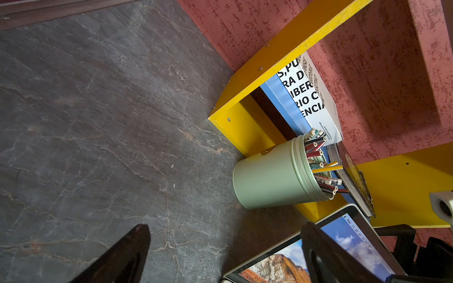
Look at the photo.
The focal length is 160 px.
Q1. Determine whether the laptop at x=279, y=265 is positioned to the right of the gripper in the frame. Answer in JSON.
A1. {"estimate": true}

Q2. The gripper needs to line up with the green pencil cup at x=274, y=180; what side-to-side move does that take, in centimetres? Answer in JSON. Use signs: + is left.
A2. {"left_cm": -8.5}

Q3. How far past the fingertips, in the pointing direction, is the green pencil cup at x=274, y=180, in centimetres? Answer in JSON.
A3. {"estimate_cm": 15.1}

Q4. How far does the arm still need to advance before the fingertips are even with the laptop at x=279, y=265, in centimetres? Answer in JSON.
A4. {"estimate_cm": 5.2}

